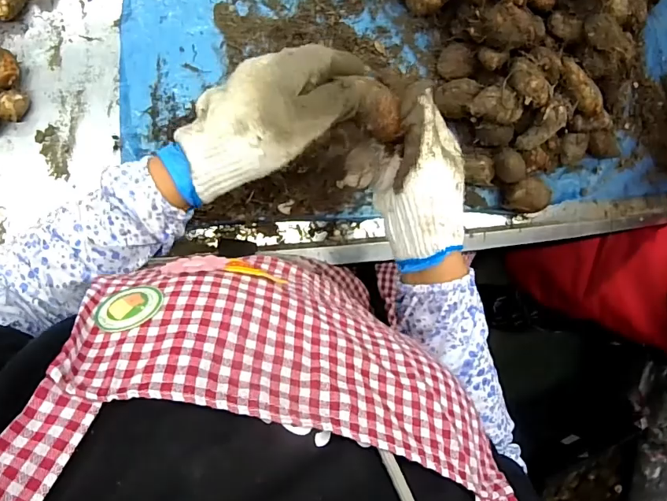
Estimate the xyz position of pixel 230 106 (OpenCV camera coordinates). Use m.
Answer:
(-0.067, -0.094, 0.303)

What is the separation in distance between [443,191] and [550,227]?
29.7 cm

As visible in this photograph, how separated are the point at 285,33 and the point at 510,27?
24.1 cm

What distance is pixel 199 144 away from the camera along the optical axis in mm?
306

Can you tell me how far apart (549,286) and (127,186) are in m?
0.847

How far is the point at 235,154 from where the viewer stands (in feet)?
1.008

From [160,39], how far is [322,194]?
0.242m

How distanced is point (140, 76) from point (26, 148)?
0.148 metres

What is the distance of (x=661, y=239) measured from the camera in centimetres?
63.6

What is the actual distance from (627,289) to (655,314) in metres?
0.077

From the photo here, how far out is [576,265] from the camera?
32.19 inches

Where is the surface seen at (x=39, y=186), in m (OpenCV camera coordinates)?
(-0.306, -0.062, 0.437)

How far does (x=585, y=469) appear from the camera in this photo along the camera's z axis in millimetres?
1264

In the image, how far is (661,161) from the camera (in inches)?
25.48

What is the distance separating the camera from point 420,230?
0.355 metres

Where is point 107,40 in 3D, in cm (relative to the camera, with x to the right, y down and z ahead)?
(-24.2, -22.4, 44.7)

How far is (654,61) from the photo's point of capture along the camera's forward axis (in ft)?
2.118

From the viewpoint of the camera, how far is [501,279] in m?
1.147
